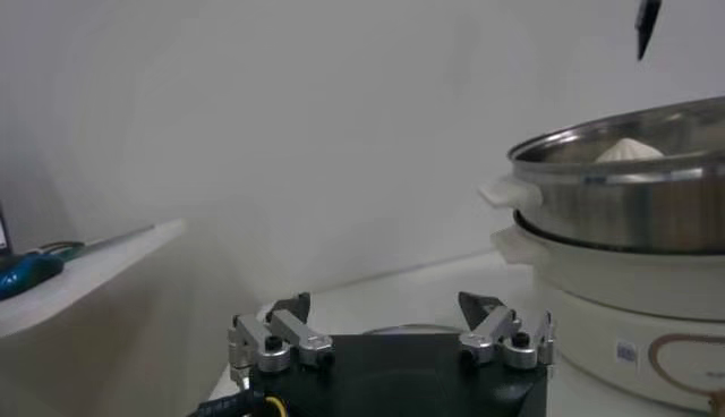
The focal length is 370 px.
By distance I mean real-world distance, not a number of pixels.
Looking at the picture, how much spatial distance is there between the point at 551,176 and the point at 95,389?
98.5 centimetres

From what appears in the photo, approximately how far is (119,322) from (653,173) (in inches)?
36.15

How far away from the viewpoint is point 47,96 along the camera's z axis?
670 millimetres

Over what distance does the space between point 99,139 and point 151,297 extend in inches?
12.69

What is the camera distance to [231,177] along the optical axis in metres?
0.70

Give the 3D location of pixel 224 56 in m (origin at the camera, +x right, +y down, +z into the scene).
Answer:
(-0.239, -0.275, 0.646)

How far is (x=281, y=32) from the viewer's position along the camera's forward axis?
634mm

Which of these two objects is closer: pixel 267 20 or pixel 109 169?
pixel 267 20

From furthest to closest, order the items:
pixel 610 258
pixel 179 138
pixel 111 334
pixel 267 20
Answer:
pixel 111 334 > pixel 179 138 > pixel 267 20 > pixel 610 258

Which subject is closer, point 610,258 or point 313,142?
point 610,258

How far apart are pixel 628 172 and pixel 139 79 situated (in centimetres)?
73.7

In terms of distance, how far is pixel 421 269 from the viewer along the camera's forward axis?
0.72 meters

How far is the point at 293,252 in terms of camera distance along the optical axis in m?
0.73

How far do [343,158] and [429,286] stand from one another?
0.902ft

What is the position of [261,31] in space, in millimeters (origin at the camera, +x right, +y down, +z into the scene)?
(-173, -313, 635)

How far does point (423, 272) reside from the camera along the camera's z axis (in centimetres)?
70.5

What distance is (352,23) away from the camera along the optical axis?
628 mm

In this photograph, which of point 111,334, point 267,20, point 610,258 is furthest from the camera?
point 111,334

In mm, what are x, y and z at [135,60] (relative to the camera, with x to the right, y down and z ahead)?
(-399, -270, 651)

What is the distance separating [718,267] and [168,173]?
2.510 feet

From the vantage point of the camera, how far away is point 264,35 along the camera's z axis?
2.088ft

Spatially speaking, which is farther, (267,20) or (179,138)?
(179,138)

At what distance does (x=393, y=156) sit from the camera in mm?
682
